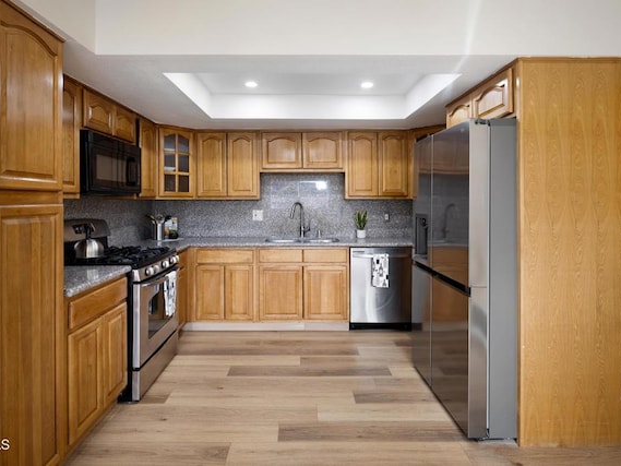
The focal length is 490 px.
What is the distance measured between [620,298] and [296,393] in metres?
2.04

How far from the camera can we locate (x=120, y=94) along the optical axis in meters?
3.58

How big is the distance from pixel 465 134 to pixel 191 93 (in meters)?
2.18

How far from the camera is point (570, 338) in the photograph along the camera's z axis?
262 cm

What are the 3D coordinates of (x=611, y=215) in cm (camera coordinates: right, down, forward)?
(160, -9, 261)

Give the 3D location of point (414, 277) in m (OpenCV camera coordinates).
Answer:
(0.80, 0.35, 3.81)

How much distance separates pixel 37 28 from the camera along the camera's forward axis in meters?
2.15

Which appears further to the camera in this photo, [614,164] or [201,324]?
[201,324]

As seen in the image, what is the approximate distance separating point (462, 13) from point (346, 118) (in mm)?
2187

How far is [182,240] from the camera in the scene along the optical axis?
17.1 ft

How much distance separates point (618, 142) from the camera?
2.60m

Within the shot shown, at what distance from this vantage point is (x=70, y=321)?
7.91ft

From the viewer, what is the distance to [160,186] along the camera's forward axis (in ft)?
16.3

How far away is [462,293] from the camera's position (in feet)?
9.10

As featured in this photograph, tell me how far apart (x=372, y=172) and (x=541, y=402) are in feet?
10.3

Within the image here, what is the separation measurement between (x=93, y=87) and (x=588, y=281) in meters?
3.30

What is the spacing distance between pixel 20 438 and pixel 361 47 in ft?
7.82

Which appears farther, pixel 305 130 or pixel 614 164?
pixel 305 130

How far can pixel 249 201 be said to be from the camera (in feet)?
18.6

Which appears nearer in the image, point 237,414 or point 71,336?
point 71,336

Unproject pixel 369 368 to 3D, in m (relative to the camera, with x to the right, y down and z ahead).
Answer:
(0.46, 1.06, 3.87)

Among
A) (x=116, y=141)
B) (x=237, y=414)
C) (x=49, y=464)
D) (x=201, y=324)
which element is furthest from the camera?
(x=201, y=324)

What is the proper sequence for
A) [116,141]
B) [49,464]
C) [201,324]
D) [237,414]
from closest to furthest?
[49,464]
[237,414]
[116,141]
[201,324]
